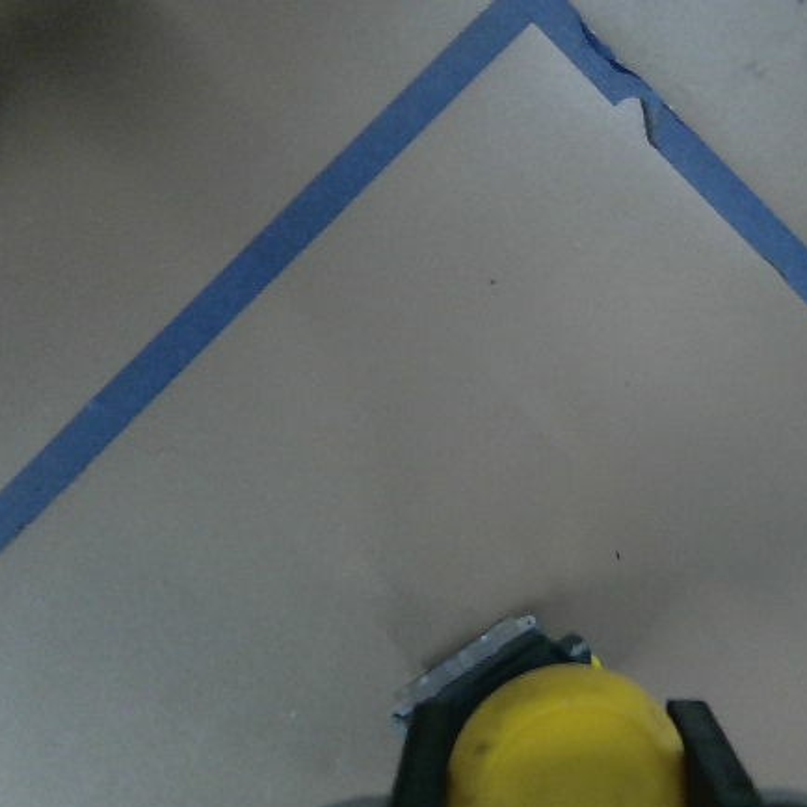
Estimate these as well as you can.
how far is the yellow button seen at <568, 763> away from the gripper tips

1.2 in

